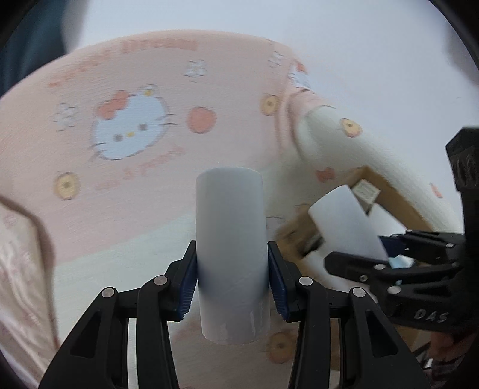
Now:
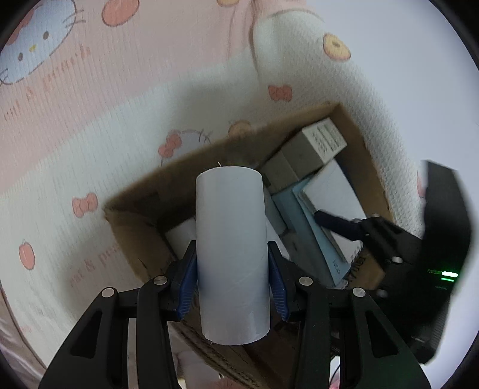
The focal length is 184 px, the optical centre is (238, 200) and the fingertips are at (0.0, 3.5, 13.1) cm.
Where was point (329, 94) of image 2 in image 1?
[357, 162]
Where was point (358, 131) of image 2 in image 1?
[382, 178]
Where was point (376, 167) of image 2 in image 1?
[402, 194]
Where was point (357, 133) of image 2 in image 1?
[382, 179]
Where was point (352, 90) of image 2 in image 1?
[370, 153]
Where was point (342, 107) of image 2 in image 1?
[368, 167]
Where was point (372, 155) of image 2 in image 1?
[396, 188]
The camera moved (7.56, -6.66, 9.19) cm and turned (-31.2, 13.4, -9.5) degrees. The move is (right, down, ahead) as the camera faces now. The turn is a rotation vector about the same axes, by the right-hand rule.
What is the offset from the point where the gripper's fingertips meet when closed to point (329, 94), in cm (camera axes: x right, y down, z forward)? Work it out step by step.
Same point in image 1: (357, 162)
Lens distortion: too large to triangulate
Estimated depth ≈ 22.2 cm
Right of the camera ≈ 13.9 cm
Down from the camera ≈ -16.1 cm
From the fingertips = (right, down, depth) - fingertips = (13.9, -16.1, 22.2) - (0.0, 3.5, 13.1) = (13.9, -19.6, 9.1) cm
Between the fingers? no
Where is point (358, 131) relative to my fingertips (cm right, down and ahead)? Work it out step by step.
Same point in image 1: (382, 178)
Lens distortion: too large to triangulate
Estimated depth ≈ 20.7 cm
Right of the camera ≈ 17.1 cm
Down from the camera ≈ -9.7 cm
From the fingertips = (right, down, depth) - fingertips = (17.1, -9.7, 20.7) - (0.0, 3.5, 13.1) = (17.1, -13.2, 7.6) cm
Between the fingers? no
